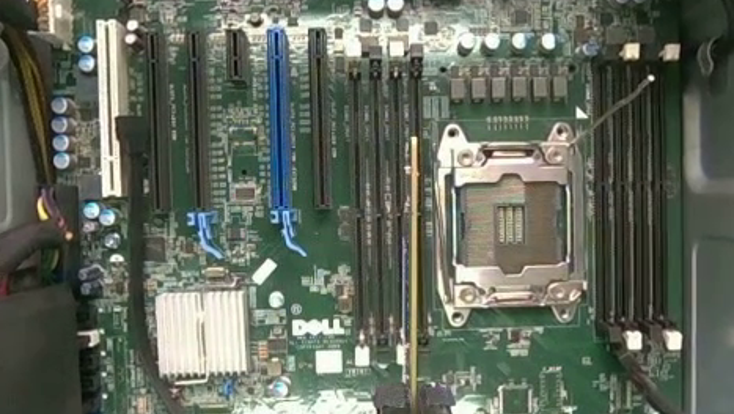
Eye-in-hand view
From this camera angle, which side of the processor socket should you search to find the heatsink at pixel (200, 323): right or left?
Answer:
left
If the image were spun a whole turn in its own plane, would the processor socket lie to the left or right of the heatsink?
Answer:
right
